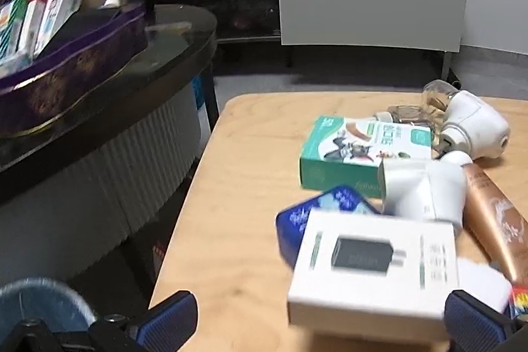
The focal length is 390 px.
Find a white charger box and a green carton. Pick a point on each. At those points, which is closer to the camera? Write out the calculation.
White charger box: pixel (375, 272), depth ≈ 16.9 cm
Green carton: pixel (360, 154), depth ≈ 28.9 cm
Depths: 16.9 < 28.9
Answer: white charger box
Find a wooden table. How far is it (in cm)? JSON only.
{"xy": [231, 267], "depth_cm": 24.7}
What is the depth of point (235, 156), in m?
0.34
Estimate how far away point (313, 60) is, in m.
1.54
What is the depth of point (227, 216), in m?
0.28
